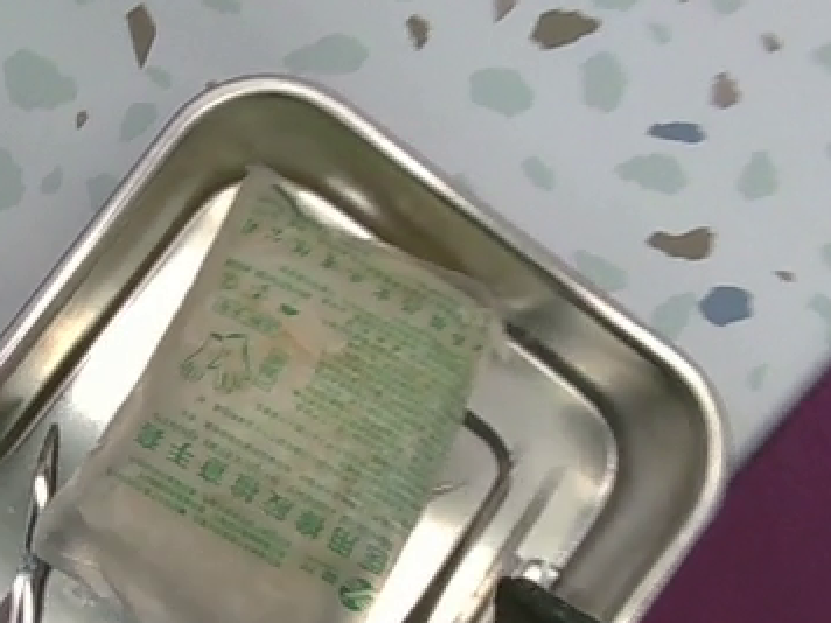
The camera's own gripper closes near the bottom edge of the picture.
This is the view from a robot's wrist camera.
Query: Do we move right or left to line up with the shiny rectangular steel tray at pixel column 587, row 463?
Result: right
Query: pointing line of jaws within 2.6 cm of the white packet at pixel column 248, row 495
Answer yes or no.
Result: no
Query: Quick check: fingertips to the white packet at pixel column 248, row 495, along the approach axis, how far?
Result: 5.7 cm
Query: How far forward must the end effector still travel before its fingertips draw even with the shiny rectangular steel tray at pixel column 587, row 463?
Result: 8.8 cm
